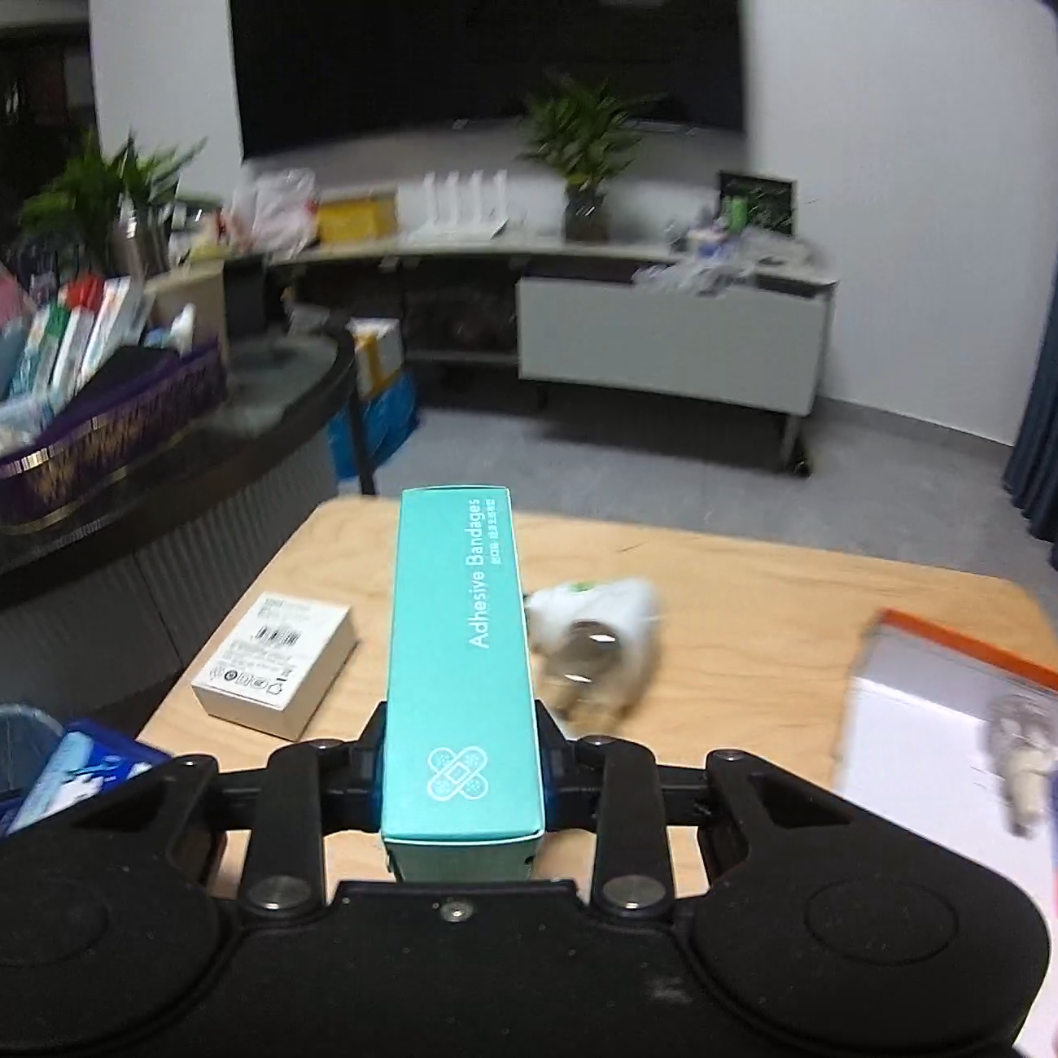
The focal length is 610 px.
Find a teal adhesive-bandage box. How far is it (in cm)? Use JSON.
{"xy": [457, 619], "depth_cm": 12.6}
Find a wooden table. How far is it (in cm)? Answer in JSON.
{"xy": [779, 619], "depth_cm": 32.9}
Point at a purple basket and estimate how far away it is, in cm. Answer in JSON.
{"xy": [87, 456], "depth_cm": 37.0}
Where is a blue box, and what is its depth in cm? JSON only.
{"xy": [75, 770], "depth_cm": 14.1}
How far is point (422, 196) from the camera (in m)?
1.429
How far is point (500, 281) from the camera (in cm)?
125.2
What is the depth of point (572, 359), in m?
1.154
